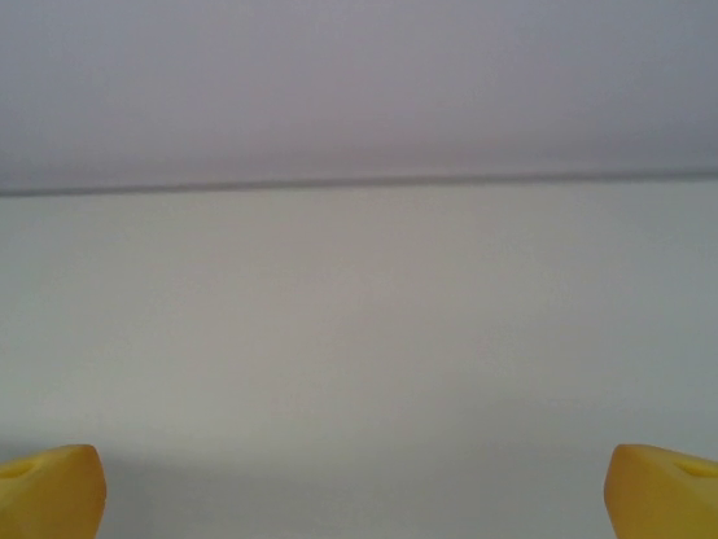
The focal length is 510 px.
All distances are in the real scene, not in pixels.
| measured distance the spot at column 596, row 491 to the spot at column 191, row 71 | 23.2 in |
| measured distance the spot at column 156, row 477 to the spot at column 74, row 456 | 11.4 in |
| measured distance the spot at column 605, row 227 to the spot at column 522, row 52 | 7.8 in |
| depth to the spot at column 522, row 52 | 20.0 in |
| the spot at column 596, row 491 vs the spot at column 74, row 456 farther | The spot at column 596, row 491 |
